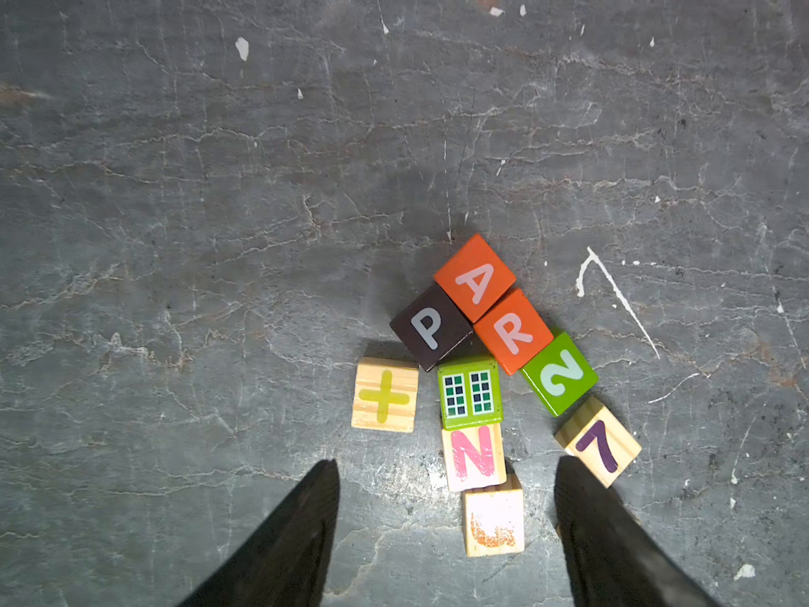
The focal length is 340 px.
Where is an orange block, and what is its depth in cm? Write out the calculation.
Position in the image: (513, 332)
Edge pixels: (495, 307), (532, 357)
Size in the image = √((532 − 495)² + (357 − 307)²) = 62 px
Real size ≈ 3.0 cm
Distance from the camera = focal length × real size ÷ size in the image = 340 × 3.0 ÷ 62 = 16.5 cm
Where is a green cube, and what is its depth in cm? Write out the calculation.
Position in the image: (560, 376)
Edge pixels: (541, 351), (578, 398)
Size in the image = √((578 − 541)² + (398 − 351)²) = 60 px
Real size ≈ 2.9 cm
Distance from the camera = focal length × real size ÷ size in the image = 340 × 2.9 ÷ 60 = 16.4 cm
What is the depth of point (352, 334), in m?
0.175
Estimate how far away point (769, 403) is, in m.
0.192
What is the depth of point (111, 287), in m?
0.166
